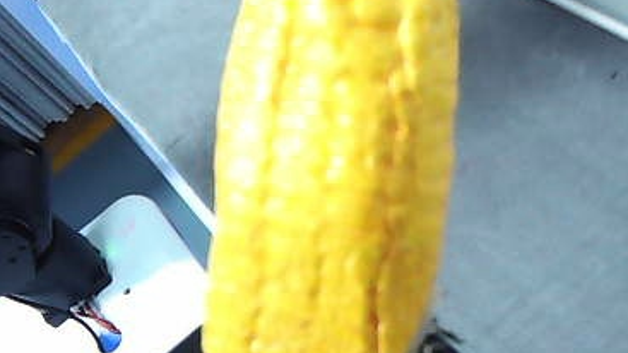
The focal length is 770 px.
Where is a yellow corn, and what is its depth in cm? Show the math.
Pixel: (343, 60)
Edge pixels: (216, 235), (438, 251)
Size in the image = √((438 − 216)² + (251 − 235)²) = 223 px
Physical size ≈ 3.3 cm
Distance = focal length × physical size ÷ size in the image = 770 × 3.3 ÷ 223 = 11.4 cm
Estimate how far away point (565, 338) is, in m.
0.43
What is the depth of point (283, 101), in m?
0.11
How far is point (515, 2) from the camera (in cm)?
56.3
